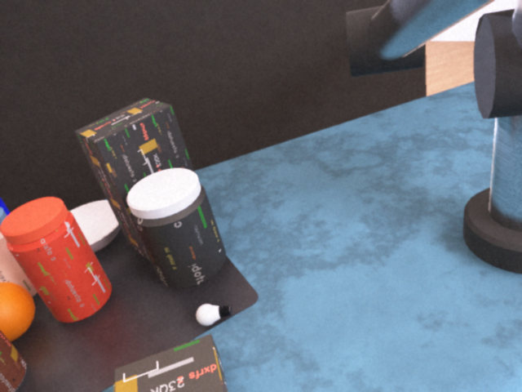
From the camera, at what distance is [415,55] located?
22.41 inches

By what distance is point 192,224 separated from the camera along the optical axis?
0.468m

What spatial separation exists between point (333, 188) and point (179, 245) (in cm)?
24.1

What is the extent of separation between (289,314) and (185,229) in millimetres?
135

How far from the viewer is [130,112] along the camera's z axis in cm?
52.8

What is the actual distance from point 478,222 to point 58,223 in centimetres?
41.8

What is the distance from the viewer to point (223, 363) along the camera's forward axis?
0.417m

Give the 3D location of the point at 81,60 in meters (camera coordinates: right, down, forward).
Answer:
(-0.322, -0.243, 0.807)

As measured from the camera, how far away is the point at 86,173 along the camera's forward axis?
91.3 centimetres

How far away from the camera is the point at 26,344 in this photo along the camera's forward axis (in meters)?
0.491

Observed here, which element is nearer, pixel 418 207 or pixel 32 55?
pixel 418 207

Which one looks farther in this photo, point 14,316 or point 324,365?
point 14,316

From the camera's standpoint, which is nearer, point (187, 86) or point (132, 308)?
point (132, 308)

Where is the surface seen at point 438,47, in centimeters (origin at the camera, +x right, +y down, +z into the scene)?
(107.6, -89.7, 273.6)

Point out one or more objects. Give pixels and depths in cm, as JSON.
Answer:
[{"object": "jar", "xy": [56, 259], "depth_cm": 45.4}]

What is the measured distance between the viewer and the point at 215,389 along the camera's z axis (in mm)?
361

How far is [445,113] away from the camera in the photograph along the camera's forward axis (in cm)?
72.0

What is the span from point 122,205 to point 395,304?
31.8 centimetres
